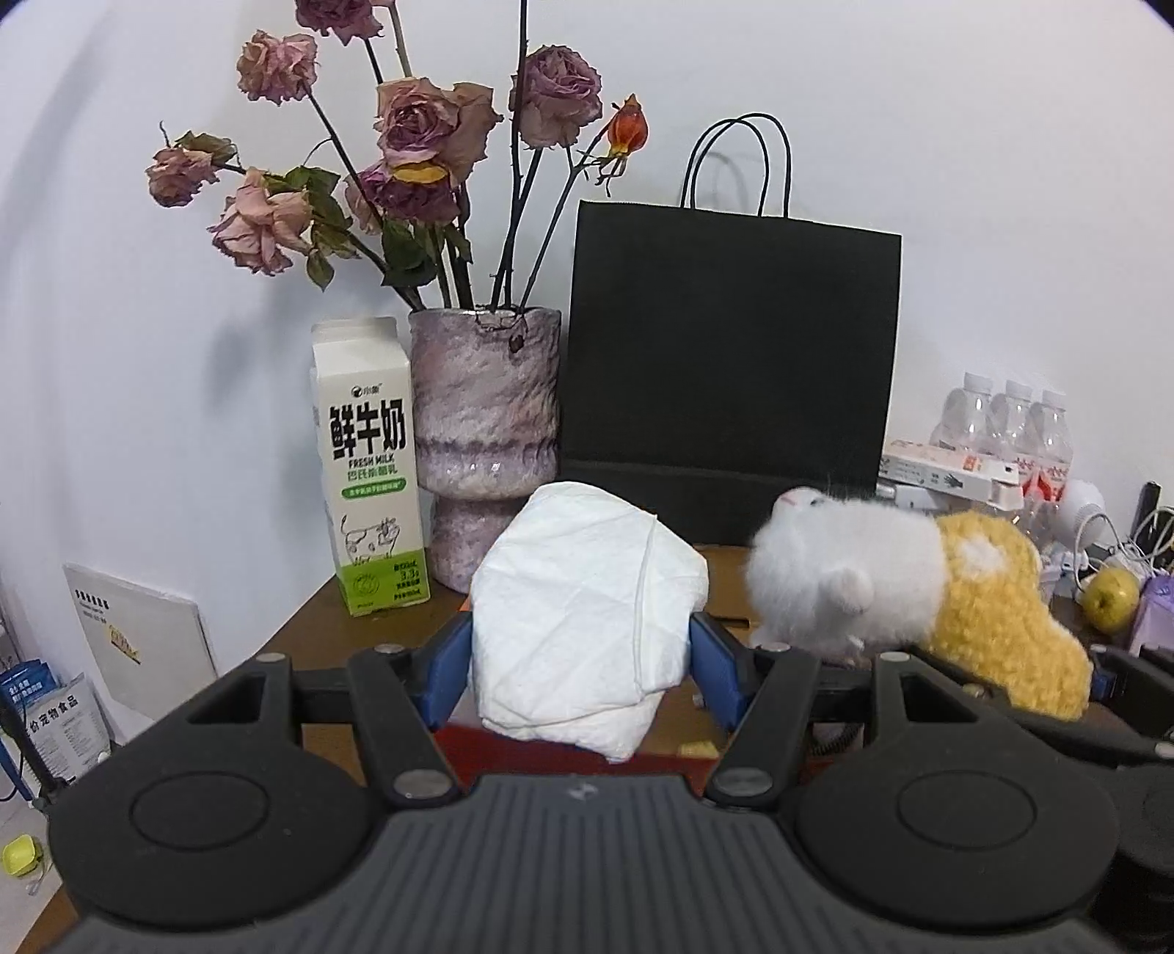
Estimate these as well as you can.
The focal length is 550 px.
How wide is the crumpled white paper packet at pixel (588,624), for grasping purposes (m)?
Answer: 0.064 meters
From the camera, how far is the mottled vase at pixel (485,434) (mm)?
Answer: 407 millimeters
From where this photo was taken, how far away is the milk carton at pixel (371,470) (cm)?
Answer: 39.7 centimeters
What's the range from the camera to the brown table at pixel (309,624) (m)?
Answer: 0.402 meters
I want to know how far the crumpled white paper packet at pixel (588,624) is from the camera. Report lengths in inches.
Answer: 5.8 inches
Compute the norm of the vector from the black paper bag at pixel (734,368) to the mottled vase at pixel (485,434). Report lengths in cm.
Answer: 19.4 centimeters
